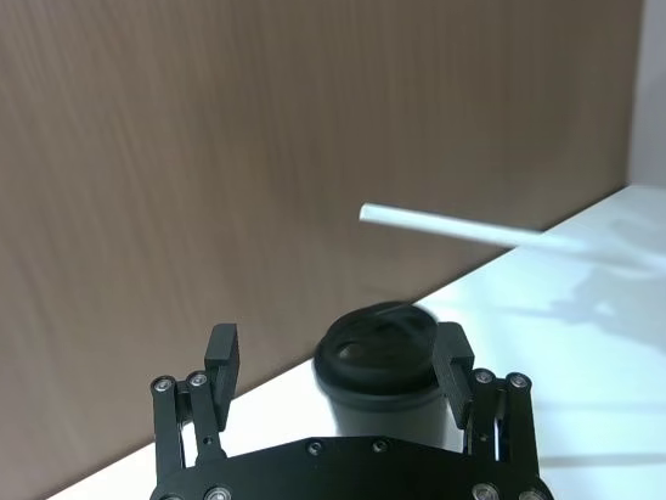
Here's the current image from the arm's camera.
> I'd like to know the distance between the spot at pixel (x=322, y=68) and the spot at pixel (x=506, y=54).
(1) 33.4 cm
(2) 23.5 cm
2
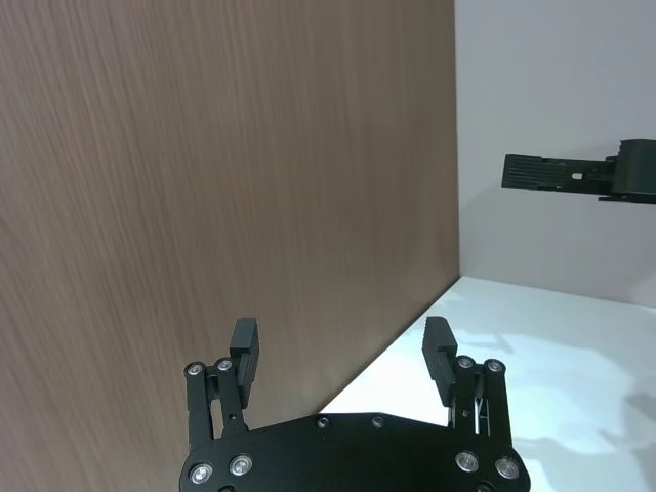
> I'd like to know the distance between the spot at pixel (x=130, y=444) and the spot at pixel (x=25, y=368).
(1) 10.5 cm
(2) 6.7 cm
1
